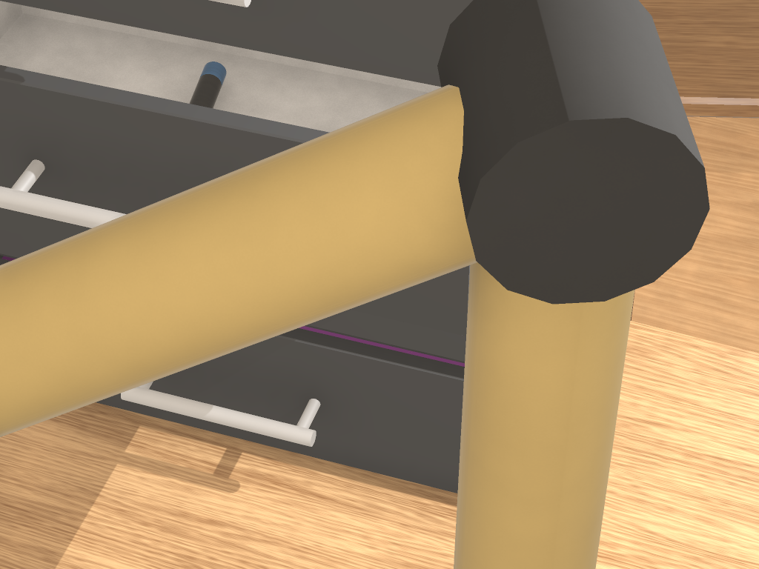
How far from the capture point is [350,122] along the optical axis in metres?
1.069

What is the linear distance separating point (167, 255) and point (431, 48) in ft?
0.798

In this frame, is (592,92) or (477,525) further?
(477,525)

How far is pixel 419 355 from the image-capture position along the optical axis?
127.5cm

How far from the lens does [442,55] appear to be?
0.690 metres

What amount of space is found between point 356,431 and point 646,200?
0.570 metres

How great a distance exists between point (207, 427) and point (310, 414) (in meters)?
0.099

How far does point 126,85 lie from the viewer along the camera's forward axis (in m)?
1.098

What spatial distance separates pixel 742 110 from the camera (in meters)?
2.185

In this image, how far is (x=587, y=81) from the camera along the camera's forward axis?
2.025 feet

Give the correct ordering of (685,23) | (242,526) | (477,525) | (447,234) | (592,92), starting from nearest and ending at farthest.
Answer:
(592,92)
(447,234)
(477,525)
(242,526)
(685,23)

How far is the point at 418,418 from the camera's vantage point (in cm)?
114.5

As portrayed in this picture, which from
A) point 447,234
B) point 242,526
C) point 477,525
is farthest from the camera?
point 242,526

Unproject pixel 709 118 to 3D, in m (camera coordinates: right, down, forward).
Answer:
(0.539, -0.272, 2.907)

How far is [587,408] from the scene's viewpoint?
723 millimetres

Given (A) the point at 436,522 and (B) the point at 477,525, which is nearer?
(B) the point at 477,525

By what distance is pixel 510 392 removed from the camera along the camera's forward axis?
71.7 centimetres

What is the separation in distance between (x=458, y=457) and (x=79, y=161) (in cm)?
34.8

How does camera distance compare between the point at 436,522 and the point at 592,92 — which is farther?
the point at 436,522

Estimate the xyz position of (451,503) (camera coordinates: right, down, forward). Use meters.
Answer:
(0.048, 0.147, 1.192)

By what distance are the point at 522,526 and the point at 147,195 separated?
297 mm

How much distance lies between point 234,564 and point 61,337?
1.588 feet

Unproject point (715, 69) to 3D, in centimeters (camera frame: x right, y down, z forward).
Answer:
(42.0, -26.9, 222.5)
